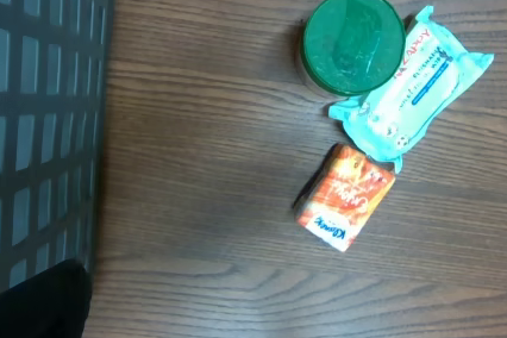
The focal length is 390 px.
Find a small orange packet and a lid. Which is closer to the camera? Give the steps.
Small orange packet: at (354, 183), depth ≈ 30.8 cm
Lid: at (354, 42), depth ≈ 24.1 cm
Depths: 24.1 < 30.8
Closer to the camera: lid
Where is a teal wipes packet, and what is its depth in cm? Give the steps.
Position in the image: (385, 116)
Edge pixels: (358, 147), (452, 35)
Apparent size = sqrt((452 - 358)^2 + (147 - 35)^2) = 146 px
True size ≈ 11.7 cm
Distance from the camera = focal length * true size / apparent size = 390 * 11.7 / 146 = 31.3 cm
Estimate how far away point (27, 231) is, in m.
0.202
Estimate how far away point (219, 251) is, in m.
0.337
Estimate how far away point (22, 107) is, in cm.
18.4
